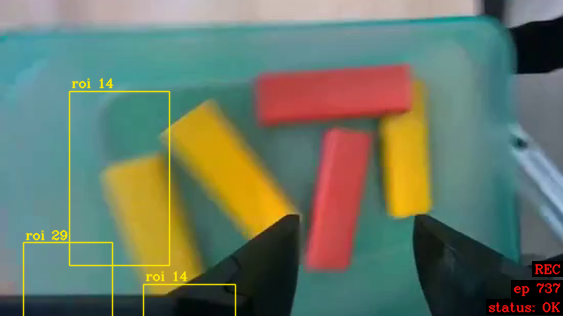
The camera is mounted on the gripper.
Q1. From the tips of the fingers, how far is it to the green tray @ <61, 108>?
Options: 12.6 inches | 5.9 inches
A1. 5.9 inches

